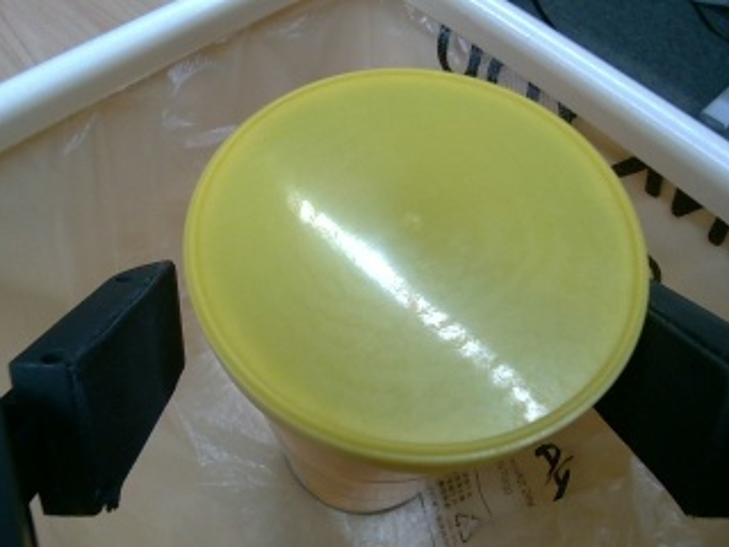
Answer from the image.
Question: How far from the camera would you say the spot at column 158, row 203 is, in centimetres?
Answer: ~14.7 cm

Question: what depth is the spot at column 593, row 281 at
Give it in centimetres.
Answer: ~7.8 cm

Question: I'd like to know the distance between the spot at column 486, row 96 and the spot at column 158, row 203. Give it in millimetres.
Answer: ~102 mm

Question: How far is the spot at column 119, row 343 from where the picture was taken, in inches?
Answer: ~2.9 in

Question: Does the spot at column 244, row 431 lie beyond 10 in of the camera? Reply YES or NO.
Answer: NO

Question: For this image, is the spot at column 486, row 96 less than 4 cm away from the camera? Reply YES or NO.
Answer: NO

